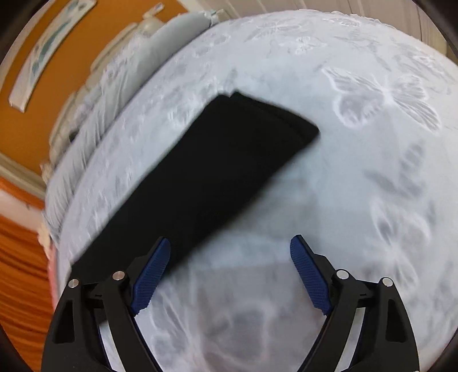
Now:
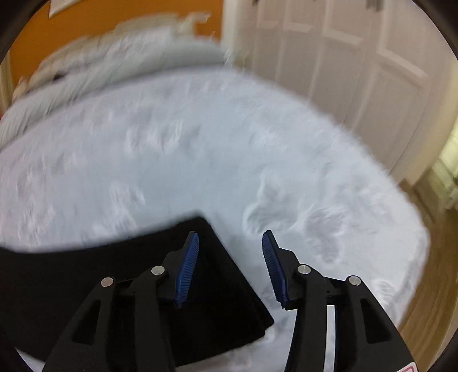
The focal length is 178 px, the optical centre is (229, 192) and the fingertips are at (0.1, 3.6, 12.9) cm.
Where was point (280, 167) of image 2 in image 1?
[336, 60]
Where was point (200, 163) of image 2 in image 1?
[259, 92]
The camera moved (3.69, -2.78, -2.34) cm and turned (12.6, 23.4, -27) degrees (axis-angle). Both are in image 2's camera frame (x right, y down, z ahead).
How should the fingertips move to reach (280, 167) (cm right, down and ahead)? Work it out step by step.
Same point in image 1: (336, 60)
Lens distortion: too large to triangulate
Estimated depth ≈ 24.5 cm
Right of the camera ≈ 7.2 cm
Down from the camera ≈ -3.6 cm
From the fingertips = (right, down, depth) - fingertips = (7.2, -3.6, 24.5) - (0.1, 3.6, 12.9) = (7.1, -7.2, 11.6) cm
Between the fingers? no
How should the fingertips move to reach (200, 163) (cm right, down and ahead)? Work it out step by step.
Same point in image 1: (259, 92)
Lens distortion: too large to triangulate
Estimated depth ≈ 24.0 cm
Right of the camera = (x - centre x) · depth / focal length = (200 - 229) · 24.0 / 178 = -3.9 cm
Down from the camera = (y - centre y) · depth / focal length = (163 - 192) · 24.0 / 178 = -3.9 cm
From the fingertips = (right, down, depth) - fingertips = (-3.9, -3.9, 24.0) - (0.1, 3.6, 12.9) = (-4.0, -7.5, 11.1) cm
Between the fingers? no
